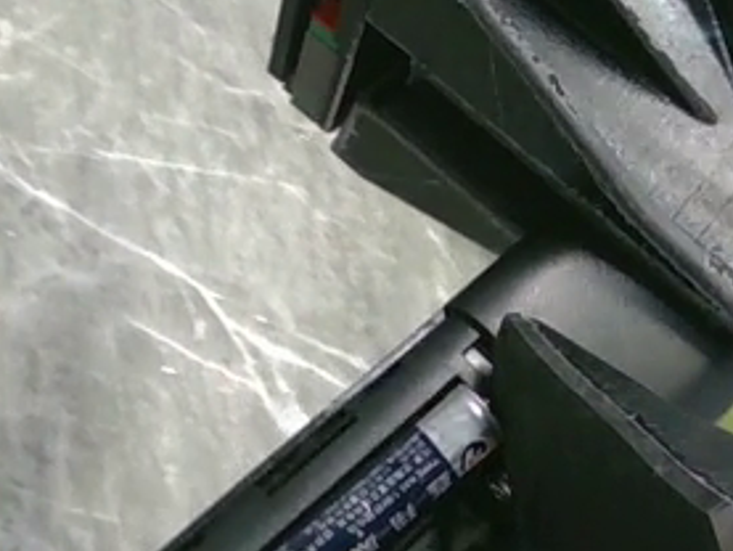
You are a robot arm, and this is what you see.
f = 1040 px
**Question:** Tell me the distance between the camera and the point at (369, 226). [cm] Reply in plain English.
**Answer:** About 47.9cm from the camera.

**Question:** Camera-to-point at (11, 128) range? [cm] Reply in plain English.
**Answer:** Close to 39.2cm.

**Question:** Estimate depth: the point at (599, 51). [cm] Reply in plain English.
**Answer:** It's roughly 16.6cm from the lens.

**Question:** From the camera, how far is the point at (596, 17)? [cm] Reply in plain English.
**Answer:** Somewhere near 16.4cm.

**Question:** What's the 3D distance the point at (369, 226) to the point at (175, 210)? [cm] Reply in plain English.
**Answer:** That's roughly 9.9cm.

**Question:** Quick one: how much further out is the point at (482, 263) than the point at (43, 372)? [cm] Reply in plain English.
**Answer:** My estimate is 15.5cm.

